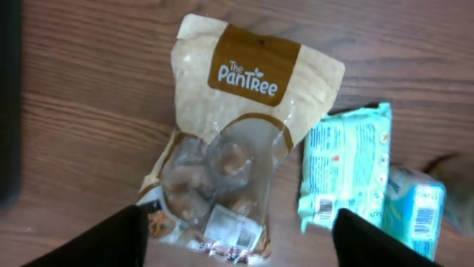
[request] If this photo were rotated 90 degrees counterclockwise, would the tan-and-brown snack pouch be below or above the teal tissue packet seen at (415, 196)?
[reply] below
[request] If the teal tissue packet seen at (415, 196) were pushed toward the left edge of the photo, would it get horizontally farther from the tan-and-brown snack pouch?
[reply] no
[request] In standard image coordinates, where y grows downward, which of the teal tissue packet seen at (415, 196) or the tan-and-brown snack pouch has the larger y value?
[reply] the teal tissue packet
